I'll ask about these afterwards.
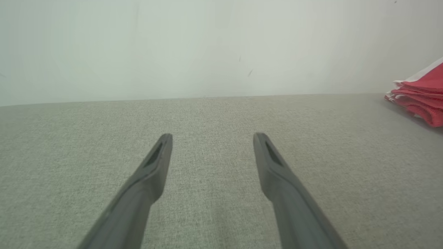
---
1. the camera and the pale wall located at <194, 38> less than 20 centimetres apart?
No
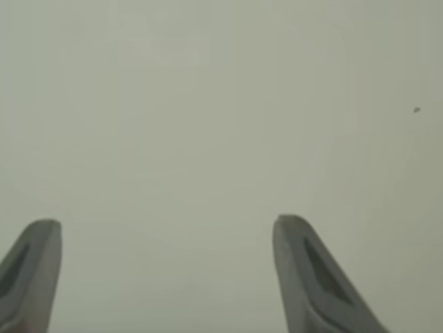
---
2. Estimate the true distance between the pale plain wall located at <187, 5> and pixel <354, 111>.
19.5 centimetres
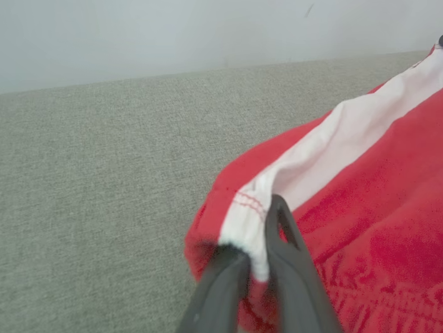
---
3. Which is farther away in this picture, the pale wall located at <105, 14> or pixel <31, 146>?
The pale wall located at <105, 14>
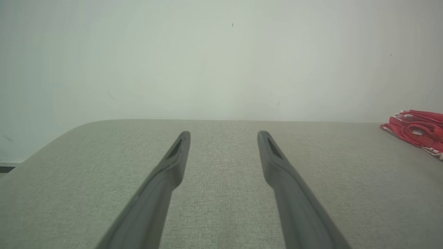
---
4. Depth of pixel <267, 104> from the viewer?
63.1 centimetres
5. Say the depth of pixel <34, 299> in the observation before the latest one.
12.7 centimetres
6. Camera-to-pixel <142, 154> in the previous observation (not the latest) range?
19.8 centimetres
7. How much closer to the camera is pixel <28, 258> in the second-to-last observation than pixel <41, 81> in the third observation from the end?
39.8 centimetres
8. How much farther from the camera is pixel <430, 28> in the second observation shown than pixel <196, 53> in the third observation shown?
10.5 centimetres
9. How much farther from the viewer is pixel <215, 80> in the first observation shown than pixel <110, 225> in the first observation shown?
48.8 centimetres
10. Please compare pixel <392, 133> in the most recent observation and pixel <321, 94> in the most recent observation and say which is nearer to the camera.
Pixel <392, 133> in the most recent observation
